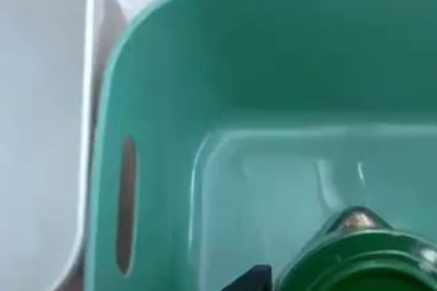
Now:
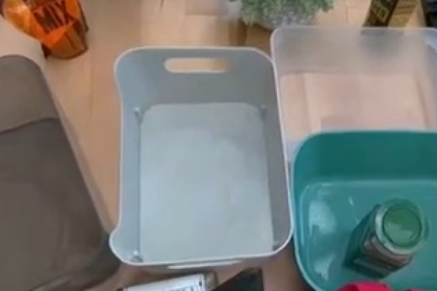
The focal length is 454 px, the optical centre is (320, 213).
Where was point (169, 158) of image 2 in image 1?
out of view
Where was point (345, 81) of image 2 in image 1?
out of view
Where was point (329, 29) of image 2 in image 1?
out of view
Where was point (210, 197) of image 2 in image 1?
[3, 150]
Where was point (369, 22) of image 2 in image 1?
out of view
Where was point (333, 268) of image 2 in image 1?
out of view
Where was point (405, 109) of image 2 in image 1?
out of view
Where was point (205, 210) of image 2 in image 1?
out of view
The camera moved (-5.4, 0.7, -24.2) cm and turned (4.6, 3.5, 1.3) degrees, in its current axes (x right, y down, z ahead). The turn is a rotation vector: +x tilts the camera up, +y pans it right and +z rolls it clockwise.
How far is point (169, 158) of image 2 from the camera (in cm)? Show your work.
In image 1: out of view, so can't triangulate
Estimated depth: about 44.8 cm
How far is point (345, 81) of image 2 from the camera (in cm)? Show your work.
In image 1: out of view, so can't triangulate
Estimated depth: about 51.1 cm
